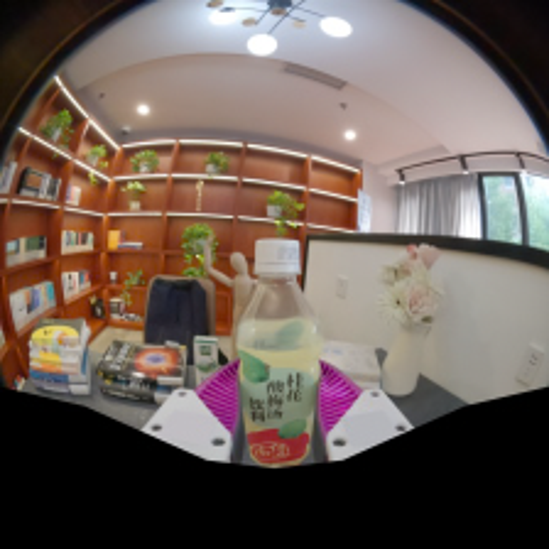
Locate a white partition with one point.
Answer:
[479, 307]

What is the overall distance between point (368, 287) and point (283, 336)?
0.812 meters

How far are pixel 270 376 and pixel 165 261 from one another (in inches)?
98.63

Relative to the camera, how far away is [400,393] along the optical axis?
1.342 feet

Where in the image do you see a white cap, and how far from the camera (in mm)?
(278,253), 112 mm

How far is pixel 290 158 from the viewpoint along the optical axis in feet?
7.985

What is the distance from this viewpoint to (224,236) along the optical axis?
2367mm

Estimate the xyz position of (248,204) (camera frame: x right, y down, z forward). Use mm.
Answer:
(-316, -801, 2400)

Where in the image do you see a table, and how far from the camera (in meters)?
(417, 398), 0.387 meters

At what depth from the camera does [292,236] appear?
256.0cm

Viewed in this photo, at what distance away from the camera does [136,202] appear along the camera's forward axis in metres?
1.975

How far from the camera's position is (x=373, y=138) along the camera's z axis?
188.6cm

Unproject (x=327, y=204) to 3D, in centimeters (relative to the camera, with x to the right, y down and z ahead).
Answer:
(66.8, -89.5, 264.3)

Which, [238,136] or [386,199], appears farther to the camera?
[386,199]

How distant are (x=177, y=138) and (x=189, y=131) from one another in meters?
0.170

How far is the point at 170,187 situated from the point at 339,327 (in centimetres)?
217.3

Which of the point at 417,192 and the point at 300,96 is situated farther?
the point at 417,192

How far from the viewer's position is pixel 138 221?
6.970 ft

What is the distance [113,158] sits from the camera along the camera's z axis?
1.727 metres

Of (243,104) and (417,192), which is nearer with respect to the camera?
(243,104)
